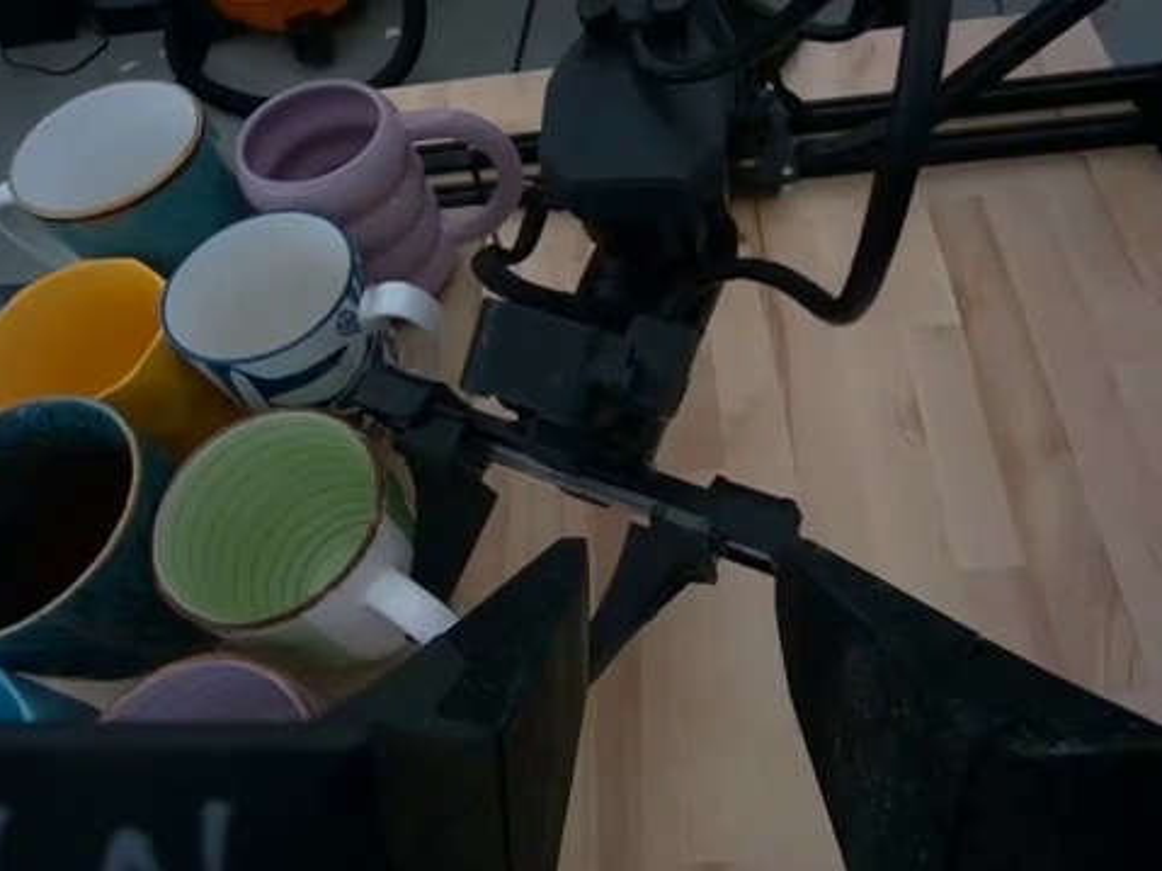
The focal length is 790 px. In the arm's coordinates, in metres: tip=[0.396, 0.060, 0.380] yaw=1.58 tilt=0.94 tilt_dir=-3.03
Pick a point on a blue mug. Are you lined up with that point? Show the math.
Blue mug: pixel (120, 190)
Spot straight below the gripper: (742, 865)
Offset right in the picture ≈ -0.252 m
Offset up in the picture ≈ 0.241 m
Picture right, in the arm's axes = (cos(yaw), sin(yaw)) = (cos(1.58), sin(1.58)) = (-0.009, 1.000)
Picture up, in the arm's axes = (-sin(yaw), cos(yaw)) = (-1.000, -0.009)
Move = offset right × picture right + offset up × picture up = -0.252 × (-0.009, 1.000) + 0.241 × (-1.000, -0.009) = (-0.239, -0.254) m
New position = tip + move = (0.396, 0.060) + (-0.239, -0.254) = (0.157, -0.194) m
Distance to move = √((-0.239)² + (-0.254)²) = 0.349 m
Lined up (within 0.02 m)? 0.349 ≥ 0.02, so no
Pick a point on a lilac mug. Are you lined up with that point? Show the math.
Lilac mug: pixel (323, 183)
Spot straight below the gripper: (742, 865)
Offset right in the picture ≈ -0.165 m
Offset up in the picture ≈ 0.252 m
Picture right, in the arm's axes = (cos(yaw), sin(yaw)) = (cos(1.58), sin(1.58)) = (-0.009, 1.000)
Picture up, in the arm's axes = (-sin(yaw), cos(yaw)) = (-1.000, -0.009)
Move = offset right × picture right + offset up × picture up = -0.165 × (-0.009, 1.000) + 0.252 × (-1.000, -0.009) = (-0.251, -0.167) m
New position = tip + move = (0.396, 0.060) + (-0.251, -0.167) = (0.145, -0.107) m
Distance to move = √((-0.251)² + (-0.167)²) = 0.301 m
Lined up (within 0.02 m)? 0.301 ≥ 0.02, so no
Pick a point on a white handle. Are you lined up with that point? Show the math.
White handle: pixel (13, 219)
Spot straight below the gripper: (742, 865)
Offset right in the picture ≈ -0.333 m
Offset up in the picture ≈ 0.260 m
Picture right, in the arm's axes = (cos(yaw), sin(yaw)) = (cos(1.58), sin(1.58)) = (-0.009, 1.000)
Picture up, in the arm's axes = (-sin(yaw), cos(yaw)) = (-1.000, -0.009)
Move = offset right × picture right + offset up × picture up = -0.333 × (-0.009, 1.000) + 0.260 × (-1.000, -0.009) = (-0.257, -0.335) m
New position = tip + move = (0.396, 0.060) + (-0.257, -0.335) = (0.139, -0.275) m
Distance to move = √((-0.257)² + (-0.335)²) = 0.422 m
Lined up (within 0.02 m)? 0.422 ≥ 0.02, so no
